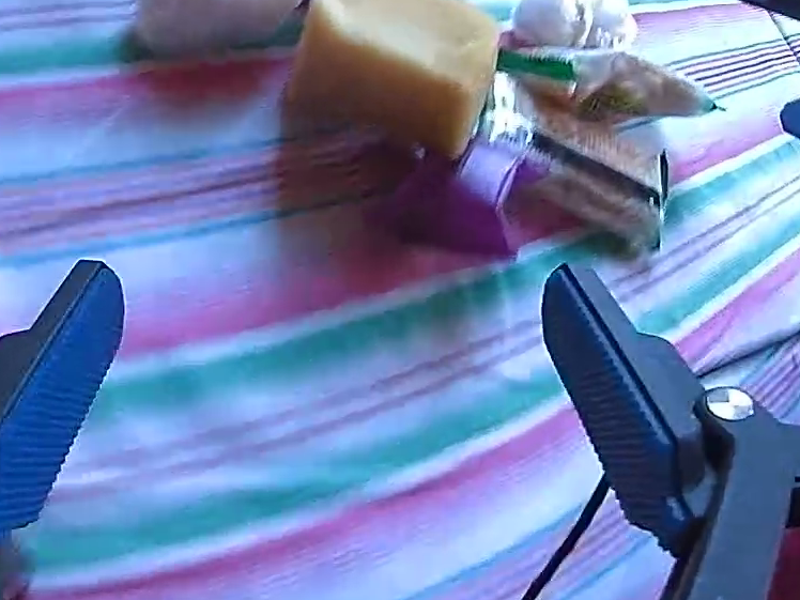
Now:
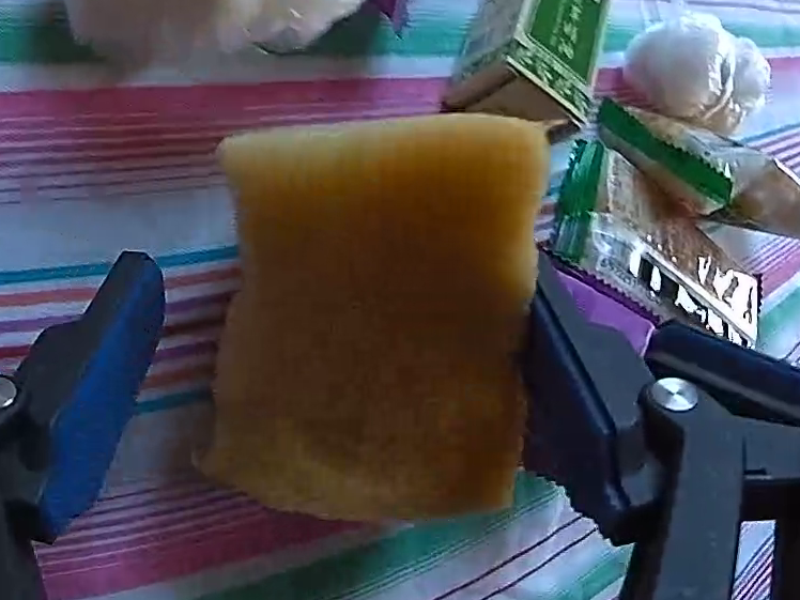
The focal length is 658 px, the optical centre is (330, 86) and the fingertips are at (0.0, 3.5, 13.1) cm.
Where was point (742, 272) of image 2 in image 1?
[648, 151]
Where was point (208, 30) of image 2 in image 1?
[219, 35]
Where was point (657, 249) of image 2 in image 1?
[544, 128]
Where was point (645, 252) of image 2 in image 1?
[536, 131]
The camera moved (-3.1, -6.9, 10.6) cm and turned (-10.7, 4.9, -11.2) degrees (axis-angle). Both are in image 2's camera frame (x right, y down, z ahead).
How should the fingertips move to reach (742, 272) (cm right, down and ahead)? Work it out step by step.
In image 1: (648, 151)
Lens distortion: too large to triangulate
Depth by eye ≈ 20.0 cm
Right of the camera ≈ 15.1 cm
Down from the camera ≈ 6.8 cm
From the fingertips = (right, down, depth) - fingertips = (15.1, 6.8, 20.0) - (0.0, 3.5, 13.1) = (15.1, 3.3, 6.9) cm
Between the fingers? no
